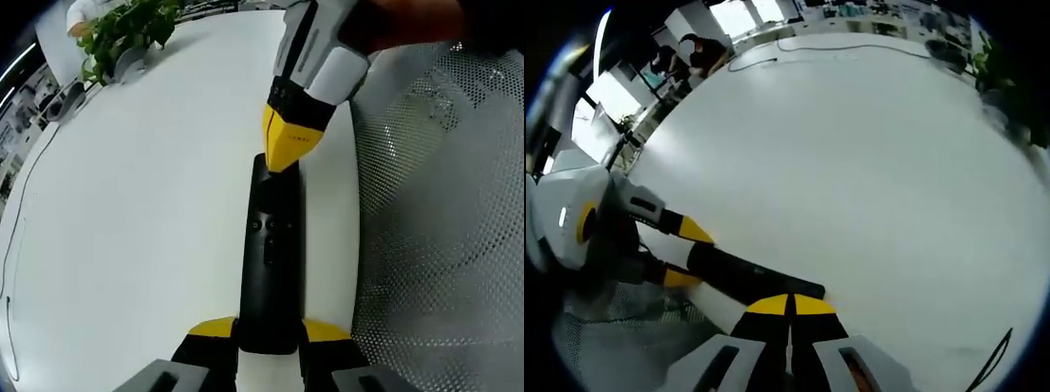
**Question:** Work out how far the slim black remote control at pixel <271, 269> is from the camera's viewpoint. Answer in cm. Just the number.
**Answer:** 11.8

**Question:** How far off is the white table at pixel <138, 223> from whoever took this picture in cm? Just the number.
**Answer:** 15.8

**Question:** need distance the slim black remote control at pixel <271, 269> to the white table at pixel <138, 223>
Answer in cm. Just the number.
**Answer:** 12.9

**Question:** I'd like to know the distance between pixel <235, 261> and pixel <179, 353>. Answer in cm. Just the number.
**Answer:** 8.0

